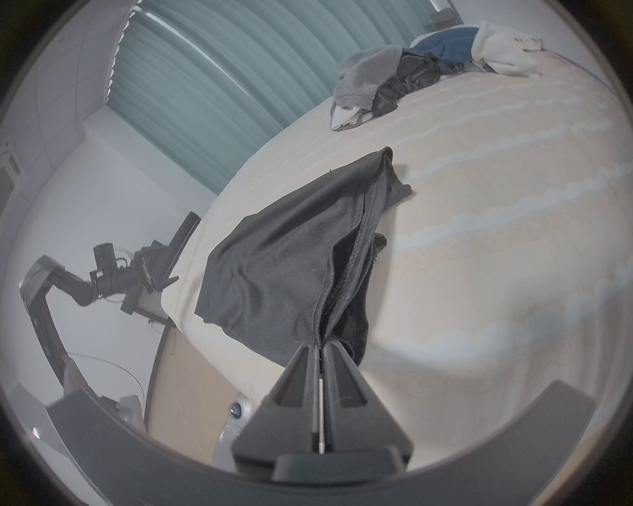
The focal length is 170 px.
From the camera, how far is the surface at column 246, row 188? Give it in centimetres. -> Roughly 60.3 cm from the viewpoint.
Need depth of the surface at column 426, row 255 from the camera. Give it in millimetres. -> Around 105 mm.
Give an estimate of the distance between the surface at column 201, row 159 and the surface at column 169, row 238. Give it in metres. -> Close to 1.188 m.
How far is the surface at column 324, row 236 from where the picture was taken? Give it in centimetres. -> I'd say 15.6 cm.
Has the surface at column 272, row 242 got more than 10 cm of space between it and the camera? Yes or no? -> yes
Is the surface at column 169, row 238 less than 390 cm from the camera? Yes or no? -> yes
